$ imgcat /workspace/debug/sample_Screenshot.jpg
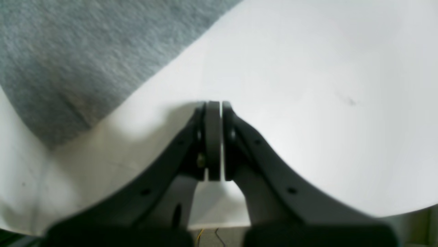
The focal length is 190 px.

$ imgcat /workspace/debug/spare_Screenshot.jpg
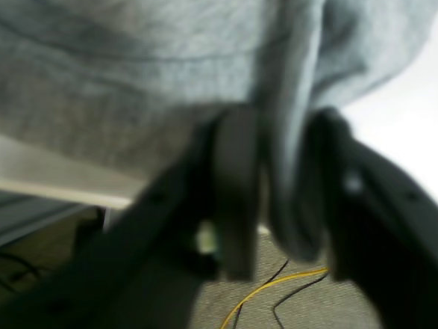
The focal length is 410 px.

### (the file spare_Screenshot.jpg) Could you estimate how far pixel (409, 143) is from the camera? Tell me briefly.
Pixel (409, 143) is at a depth of 11.9 cm.

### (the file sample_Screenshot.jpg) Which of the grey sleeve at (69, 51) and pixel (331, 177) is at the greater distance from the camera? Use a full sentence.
Of the pair the grey sleeve at (69, 51) and pixel (331, 177), the one farther out is pixel (331, 177).

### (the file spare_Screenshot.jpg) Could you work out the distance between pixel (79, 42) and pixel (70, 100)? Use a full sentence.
Taking depth into account, pixel (79, 42) and pixel (70, 100) are 1.6 cm apart.

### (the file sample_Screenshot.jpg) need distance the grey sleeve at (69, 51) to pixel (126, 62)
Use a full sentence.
Measured point to point, the grey sleeve at (69, 51) and pixel (126, 62) are 3.1 cm apart.

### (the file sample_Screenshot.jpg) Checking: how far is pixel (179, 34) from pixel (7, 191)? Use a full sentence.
Measured in 3D, the distance from pixel (179, 34) to pixel (7, 191) is 12.7 cm.

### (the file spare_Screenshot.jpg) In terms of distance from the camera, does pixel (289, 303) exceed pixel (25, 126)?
yep

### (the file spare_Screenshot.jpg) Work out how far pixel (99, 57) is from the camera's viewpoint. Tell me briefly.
Looking through the camera, pixel (99, 57) is about 12.1 cm away.

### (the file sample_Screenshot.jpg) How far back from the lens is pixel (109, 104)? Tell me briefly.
The range from the camera to pixel (109, 104) is 10.7 cm.

